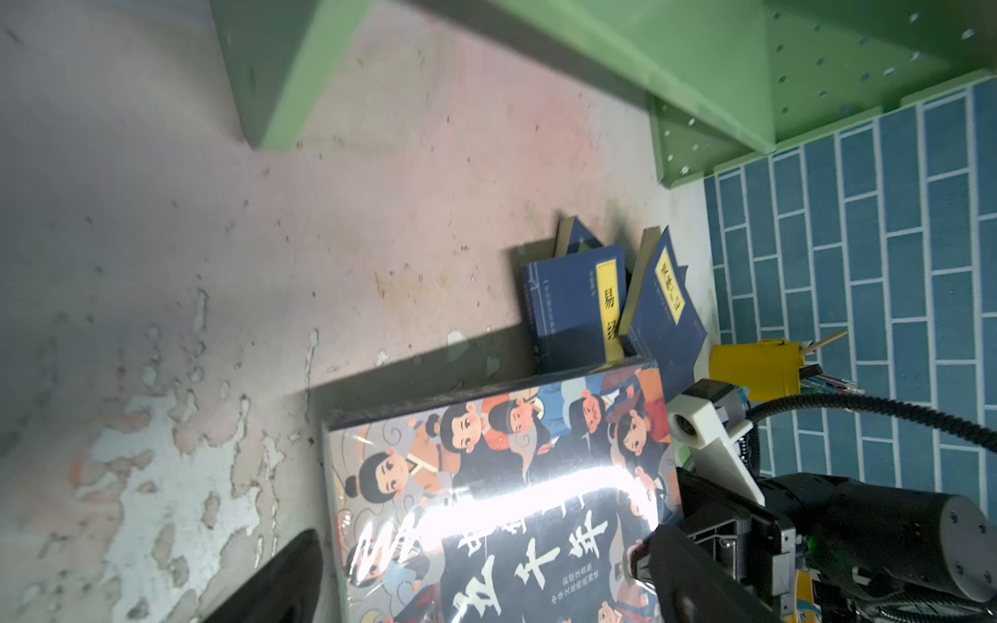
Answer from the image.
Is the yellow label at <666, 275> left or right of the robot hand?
right
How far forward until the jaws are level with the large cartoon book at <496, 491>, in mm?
80 mm
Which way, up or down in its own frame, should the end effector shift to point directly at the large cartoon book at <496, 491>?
down
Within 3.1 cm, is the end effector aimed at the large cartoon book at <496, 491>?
no
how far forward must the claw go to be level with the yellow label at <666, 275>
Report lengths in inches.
12.1 in
